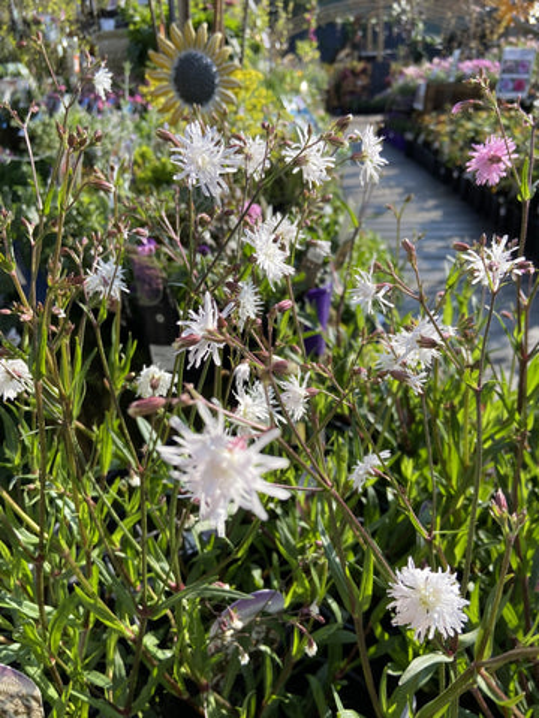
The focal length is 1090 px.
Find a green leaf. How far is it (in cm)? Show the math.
Position in the image: (334, 564)
Edges: (318, 518), (349, 609)
Apparent size = sqrt((349 - 318)**2 + (609 - 518)**2) = 96 px
Actual size ~ 5.5 cm
Depth = focal length * actual size / apparent size = 1090 * 5.5 / 96 = 62.4 cm
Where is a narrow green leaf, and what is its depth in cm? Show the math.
Position in the image: (367, 581)
Edges: (364, 612), (369, 549)
Apparent size = sqrt((369 - 364)**2 + (612 - 549)**2) = 63 px
Actual size ~ 3.6 cm
Depth = focal length * actual size / apparent size = 1090 * 3.6 / 63 = 62.3 cm
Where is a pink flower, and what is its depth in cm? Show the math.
Position in the image: (491, 160)
Edges: (476, 183), (508, 139)
Apparent size = sqrt((508 - 476)**2 + (183 - 139)**2) = 54 px
Actual size ~ 3.3 cm
Depth = focal length * actual size / apparent size = 1090 * 3.3 / 54 = 66.6 cm
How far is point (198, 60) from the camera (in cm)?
81.6
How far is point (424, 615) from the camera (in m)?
0.539
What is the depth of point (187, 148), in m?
0.558
